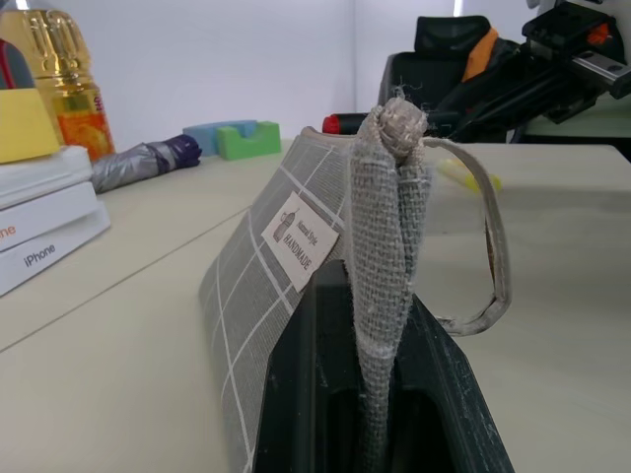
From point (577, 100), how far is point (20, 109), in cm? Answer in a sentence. The Euclidean distance from point (577, 100) to point (20, 109) measures 36.3 cm.
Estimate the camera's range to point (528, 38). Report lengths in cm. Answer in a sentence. The depth of point (528, 38) is 20.1 cm.
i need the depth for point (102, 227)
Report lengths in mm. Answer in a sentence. In this image, the depth of point (102, 227) is roughly 358 mm.
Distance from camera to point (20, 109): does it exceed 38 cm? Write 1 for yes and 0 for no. 0
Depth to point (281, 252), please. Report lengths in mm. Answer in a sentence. Point (281, 252) lies at roughly 153 mm from the camera.
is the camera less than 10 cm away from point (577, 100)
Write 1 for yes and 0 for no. 0
